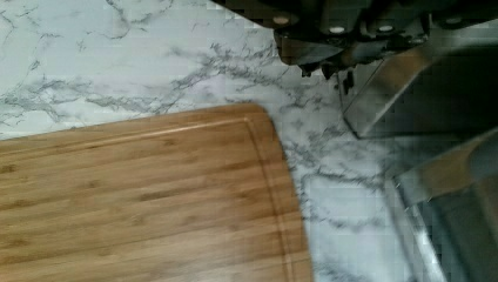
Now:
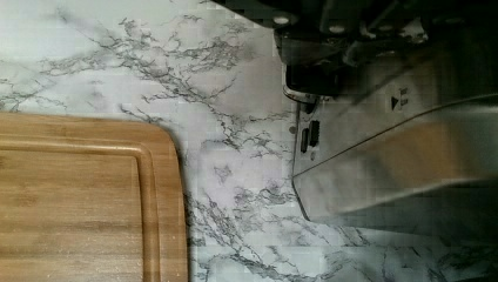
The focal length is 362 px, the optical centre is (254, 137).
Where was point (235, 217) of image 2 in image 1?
[311, 150]
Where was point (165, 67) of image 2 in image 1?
[244, 68]
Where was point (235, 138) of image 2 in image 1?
[299, 101]
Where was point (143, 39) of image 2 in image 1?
[227, 53]
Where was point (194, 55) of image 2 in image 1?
[260, 55]
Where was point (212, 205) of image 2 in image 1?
[295, 145]
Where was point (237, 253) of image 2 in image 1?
[318, 171]
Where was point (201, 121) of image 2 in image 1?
[275, 96]
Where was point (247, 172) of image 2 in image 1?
[312, 121]
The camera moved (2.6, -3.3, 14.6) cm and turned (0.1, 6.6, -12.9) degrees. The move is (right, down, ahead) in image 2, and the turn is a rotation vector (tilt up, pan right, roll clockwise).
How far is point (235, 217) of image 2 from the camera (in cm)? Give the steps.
In image 1: (311, 150)
Lens distortion: small
Without the rotation = (311, 150) rotated by (-0.1, -6.6, 12.9) degrees = (265, 158)
Disparity in y = 158 − 217 = -59 px
Pixels from centre = 158 − 137 = 21 px
Depth = (focal length × move down − pixels from centre × move ahead) ÷ disparity = (362 × (-3.3) − 21 × 14.6) ÷ (-59) = (-1194.6 − 306.6) ÷ (-59) = -1501.2 ÷ (-59) = 25.4 cm
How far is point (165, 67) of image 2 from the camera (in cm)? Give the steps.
In image 1: (244, 68)
Lens distortion: small
Without the rotation = (244, 68) rotated by (-0.1, -6.6, 12.9) degrees = (218, 63)
Disparity in x = 218 − 165 = 53 px
Pixels from centre = 218 − 254 = -36 px
Depth = (focal length × move right − pixels from centre × move ahead) ÷ disparity = (362 × 2.6 − (-36) × 14.6) ÷ 53 = (941.2 − (-525.6)) ÷ 53 = 1466.8 ÷ 53 = 27.7 cm
